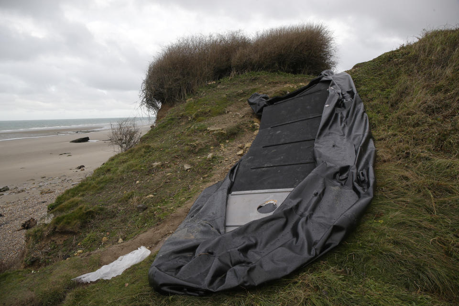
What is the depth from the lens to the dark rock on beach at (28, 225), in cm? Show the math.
Opposite edges: (18, 230), (35, 220)
Physical span parallel to the image plane ≈ 35.5 cm
Span in the image = √((35 − 18)² + (230 − 220)²) = 20 px
Focal length ≈ 240 px
Distance = focal length × physical span ÷ span in the image = 240 × 35.5 ÷ 20 = 426.0 cm
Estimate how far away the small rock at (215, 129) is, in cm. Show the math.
Opposite edges: (206, 128), (222, 128)
Physical span parallel to the image plane ≈ 37.4 cm
Span in the image = 222 − 206 = 16 px
Distance = focal length × physical span ÷ span in the image = 240 × 37.4 ÷ 16 = 561.0 cm
